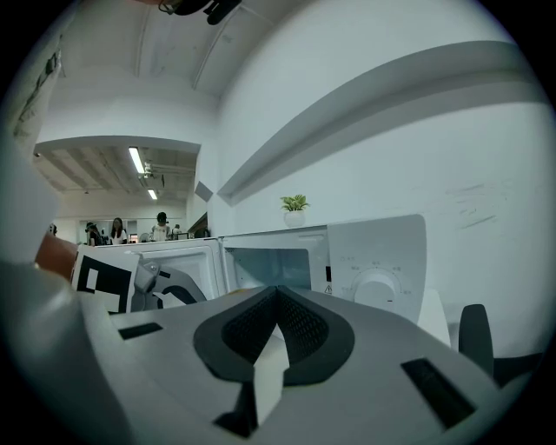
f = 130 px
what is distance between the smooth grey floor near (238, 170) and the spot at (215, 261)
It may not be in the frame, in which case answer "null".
null
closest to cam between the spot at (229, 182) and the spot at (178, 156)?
The spot at (229, 182).
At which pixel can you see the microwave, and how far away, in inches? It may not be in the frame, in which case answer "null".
(373, 260), 4.2in
